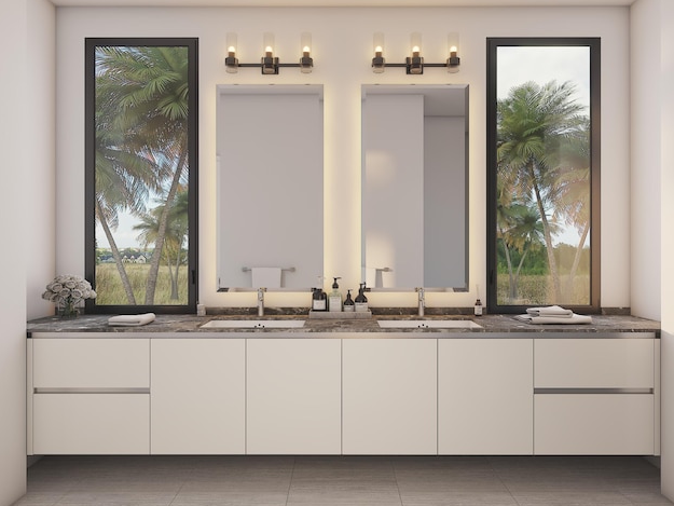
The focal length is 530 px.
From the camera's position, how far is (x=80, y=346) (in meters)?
2.88

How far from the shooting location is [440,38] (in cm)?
351

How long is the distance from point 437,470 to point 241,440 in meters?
1.17

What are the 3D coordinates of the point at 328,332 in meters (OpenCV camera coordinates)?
(-0.05, 0.44, 2.90)

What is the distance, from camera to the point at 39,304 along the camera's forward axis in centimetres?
337

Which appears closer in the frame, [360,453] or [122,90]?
[360,453]

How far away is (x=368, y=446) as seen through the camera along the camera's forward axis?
2.89 meters

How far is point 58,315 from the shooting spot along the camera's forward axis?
3391 millimetres

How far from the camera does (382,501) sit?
2.77 meters

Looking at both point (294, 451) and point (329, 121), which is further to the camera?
point (329, 121)

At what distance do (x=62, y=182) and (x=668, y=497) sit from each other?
405 cm

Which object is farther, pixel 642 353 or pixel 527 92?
pixel 527 92

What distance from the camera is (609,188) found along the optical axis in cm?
350

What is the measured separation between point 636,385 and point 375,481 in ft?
5.00

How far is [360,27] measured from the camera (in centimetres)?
350

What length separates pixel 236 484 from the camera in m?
2.95

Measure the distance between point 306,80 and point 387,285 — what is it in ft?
4.77

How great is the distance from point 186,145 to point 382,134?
4.28ft

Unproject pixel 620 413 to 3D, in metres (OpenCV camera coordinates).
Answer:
(1.54, 0.87, 2.88)

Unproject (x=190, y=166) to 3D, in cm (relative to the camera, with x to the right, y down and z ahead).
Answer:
(-97, -57, 351)

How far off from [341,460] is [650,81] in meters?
3.02
